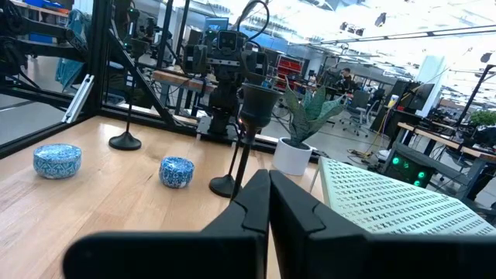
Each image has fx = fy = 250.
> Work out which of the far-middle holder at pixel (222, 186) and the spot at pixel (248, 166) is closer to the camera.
the far-middle holder at pixel (222, 186)
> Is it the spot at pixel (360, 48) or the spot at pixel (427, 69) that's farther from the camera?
the spot at pixel (360, 48)
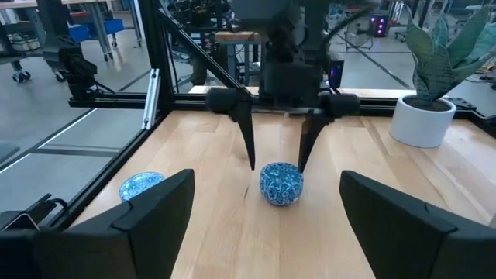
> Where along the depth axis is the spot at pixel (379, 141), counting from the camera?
about 0.50 m
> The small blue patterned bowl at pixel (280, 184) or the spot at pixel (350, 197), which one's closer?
the spot at pixel (350, 197)
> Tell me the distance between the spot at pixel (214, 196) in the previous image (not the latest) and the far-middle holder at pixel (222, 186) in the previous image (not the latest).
about 0.03 m
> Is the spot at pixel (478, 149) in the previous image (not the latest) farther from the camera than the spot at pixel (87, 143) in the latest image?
yes
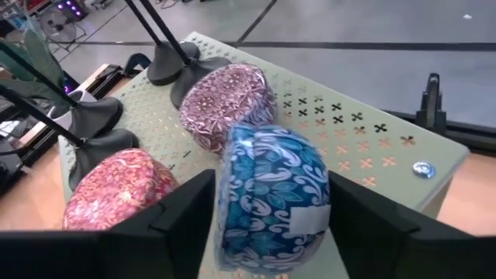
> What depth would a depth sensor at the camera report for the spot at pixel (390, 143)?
about 0.14 m
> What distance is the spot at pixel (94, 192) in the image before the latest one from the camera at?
about 0.39 m
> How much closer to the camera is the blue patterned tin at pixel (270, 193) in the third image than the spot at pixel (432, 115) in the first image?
3.48 m
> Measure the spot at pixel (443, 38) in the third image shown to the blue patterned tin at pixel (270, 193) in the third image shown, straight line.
about 1.91 m
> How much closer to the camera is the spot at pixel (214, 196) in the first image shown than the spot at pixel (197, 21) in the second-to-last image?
1.36 m
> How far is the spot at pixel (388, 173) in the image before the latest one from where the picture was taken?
about 0.42 m
